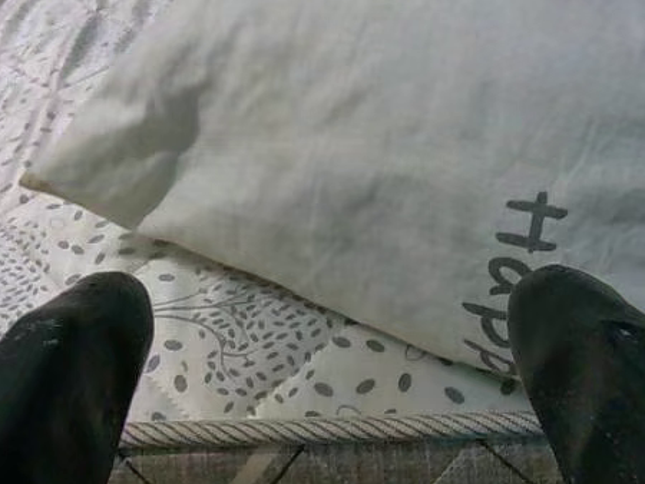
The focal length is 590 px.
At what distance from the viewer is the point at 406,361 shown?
9.66 inches

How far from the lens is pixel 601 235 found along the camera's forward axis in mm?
181

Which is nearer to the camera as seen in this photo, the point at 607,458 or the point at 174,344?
the point at 607,458

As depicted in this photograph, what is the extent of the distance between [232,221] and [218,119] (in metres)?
0.043

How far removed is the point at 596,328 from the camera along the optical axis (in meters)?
0.076

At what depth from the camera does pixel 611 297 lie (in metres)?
0.086

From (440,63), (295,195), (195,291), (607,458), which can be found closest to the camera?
(607,458)

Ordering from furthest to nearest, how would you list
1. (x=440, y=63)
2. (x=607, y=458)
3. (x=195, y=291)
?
(x=195, y=291) > (x=440, y=63) > (x=607, y=458)

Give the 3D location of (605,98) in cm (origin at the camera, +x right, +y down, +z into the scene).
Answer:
(8.1, -4.1, 17.2)

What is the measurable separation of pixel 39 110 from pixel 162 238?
0.662 feet

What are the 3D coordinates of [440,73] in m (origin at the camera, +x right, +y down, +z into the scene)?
(0.038, -0.054, 0.191)

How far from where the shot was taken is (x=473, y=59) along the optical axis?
18.6 centimetres

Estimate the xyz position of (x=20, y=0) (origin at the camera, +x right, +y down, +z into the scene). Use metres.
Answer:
(-0.288, -0.231, 0.553)

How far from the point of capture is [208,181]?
0.831ft

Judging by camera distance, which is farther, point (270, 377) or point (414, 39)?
point (270, 377)

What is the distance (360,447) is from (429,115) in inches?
5.02

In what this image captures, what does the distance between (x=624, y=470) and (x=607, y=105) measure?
130 mm

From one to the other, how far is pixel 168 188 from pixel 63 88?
22.0 cm

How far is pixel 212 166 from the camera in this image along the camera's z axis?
0.250m

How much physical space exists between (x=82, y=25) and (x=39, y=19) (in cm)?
5.3

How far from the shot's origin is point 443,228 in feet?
0.654

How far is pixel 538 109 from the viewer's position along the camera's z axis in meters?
0.178

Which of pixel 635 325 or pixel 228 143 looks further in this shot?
pixel 228 143
